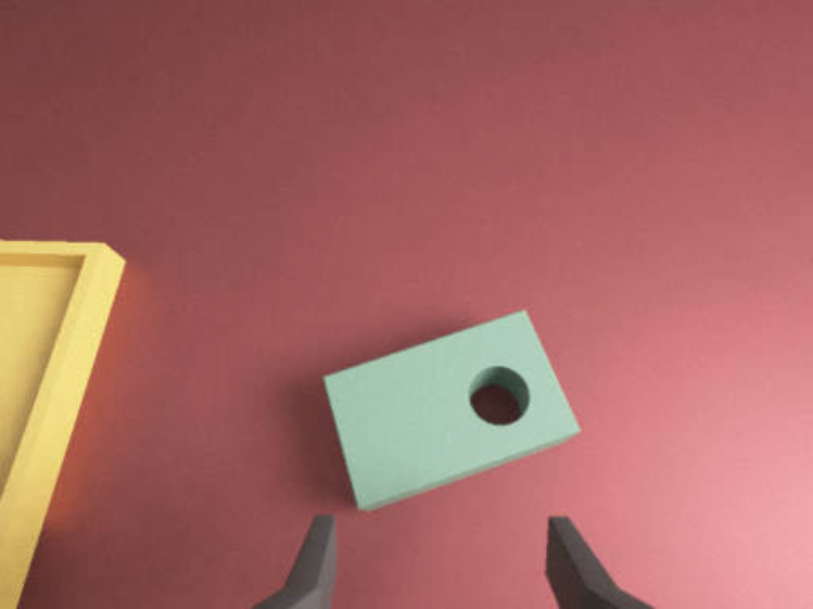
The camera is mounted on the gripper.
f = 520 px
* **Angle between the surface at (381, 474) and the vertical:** 90°
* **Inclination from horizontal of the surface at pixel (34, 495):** 90°
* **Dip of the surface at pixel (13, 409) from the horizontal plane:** 0°
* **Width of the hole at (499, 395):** 1.9 cm
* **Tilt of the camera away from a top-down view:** 23°
